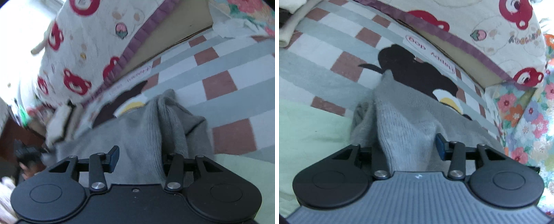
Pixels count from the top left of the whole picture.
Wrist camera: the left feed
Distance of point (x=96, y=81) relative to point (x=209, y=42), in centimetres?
66.3 centimetres

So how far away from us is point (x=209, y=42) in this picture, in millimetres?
299 millimetres

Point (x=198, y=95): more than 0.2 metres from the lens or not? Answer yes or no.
yes

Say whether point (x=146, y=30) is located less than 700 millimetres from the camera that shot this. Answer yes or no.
yes

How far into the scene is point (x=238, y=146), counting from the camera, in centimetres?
13.1 centimetres

